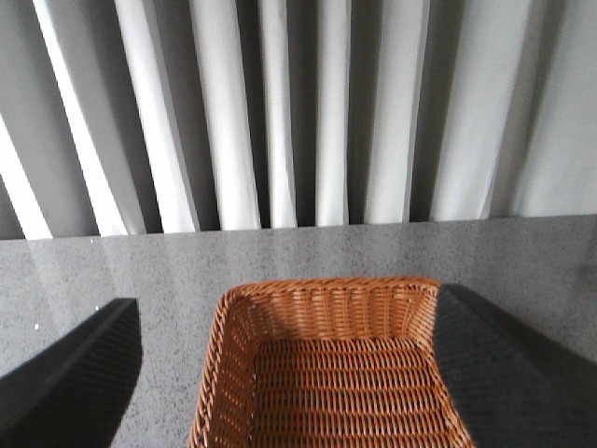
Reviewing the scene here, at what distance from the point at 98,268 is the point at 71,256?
57mm

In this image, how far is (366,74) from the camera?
616mm

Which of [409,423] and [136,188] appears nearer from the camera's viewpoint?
[409,423]

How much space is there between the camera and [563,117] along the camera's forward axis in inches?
25.44

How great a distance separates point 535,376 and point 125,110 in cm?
65.3

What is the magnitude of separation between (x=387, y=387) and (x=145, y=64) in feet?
1.535

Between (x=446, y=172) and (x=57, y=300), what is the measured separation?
22.21 inches

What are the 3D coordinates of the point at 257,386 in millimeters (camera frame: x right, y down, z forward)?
(-40, 177, 445)

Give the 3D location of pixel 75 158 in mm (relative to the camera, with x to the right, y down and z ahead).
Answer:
(-330, -67, 679)

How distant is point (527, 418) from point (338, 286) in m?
0.419

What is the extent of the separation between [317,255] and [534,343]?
57.4 cm

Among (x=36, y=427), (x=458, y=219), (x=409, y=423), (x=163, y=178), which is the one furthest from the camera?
(x=458, y=219)

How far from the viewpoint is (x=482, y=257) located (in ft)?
2.095

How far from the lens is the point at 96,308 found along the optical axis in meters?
0.569

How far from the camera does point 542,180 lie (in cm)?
70.2

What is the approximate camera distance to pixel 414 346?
0.481m

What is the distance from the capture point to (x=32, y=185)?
2.131 feet

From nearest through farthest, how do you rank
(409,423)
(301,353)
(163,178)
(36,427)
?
1. (36,427)
2. (409,423)
3. (301,353)
4. (163,178)

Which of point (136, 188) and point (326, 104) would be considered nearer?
point (326, 104)

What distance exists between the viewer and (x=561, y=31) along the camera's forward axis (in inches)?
23.31

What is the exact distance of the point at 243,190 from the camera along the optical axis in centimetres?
68.6

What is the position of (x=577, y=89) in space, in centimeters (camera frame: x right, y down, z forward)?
(37.6, -15.4, 62.3)
